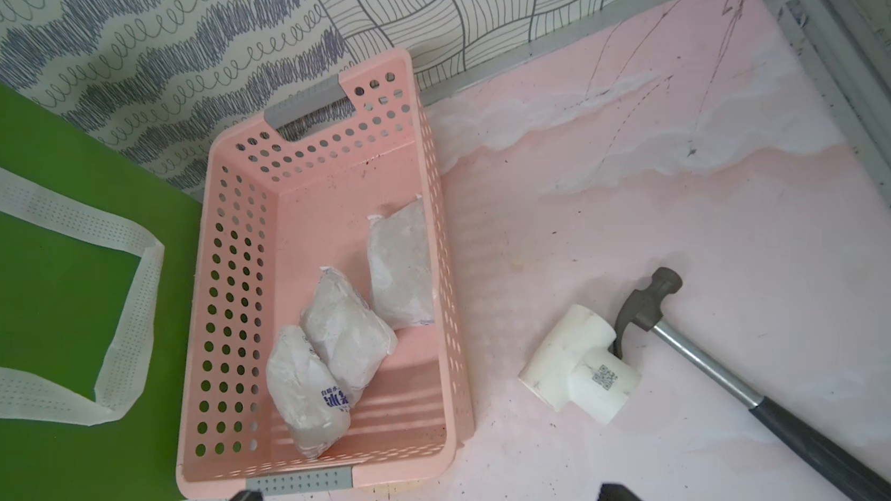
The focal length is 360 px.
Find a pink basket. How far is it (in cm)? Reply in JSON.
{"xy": [291, 195], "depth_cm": 40.8}
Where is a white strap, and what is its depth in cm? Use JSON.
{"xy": [3, 399], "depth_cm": 19.1}
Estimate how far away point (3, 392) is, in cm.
19.2
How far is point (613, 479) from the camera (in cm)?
22.8
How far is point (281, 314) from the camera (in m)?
0.370
